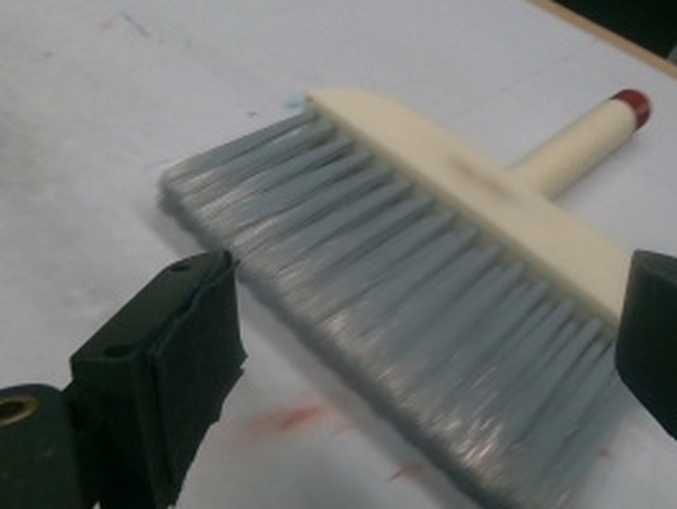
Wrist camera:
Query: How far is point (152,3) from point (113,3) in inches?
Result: 0.7 inches.
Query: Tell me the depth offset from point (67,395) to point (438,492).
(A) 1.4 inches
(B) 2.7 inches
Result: (B)
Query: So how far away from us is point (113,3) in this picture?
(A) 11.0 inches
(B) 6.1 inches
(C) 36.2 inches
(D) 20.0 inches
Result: (A)
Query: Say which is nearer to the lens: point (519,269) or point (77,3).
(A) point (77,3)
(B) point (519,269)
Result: (B)
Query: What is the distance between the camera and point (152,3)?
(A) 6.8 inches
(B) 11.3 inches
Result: (B)
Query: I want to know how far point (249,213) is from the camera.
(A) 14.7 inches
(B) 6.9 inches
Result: (B)
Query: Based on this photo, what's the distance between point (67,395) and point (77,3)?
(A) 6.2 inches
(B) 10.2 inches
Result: (B)
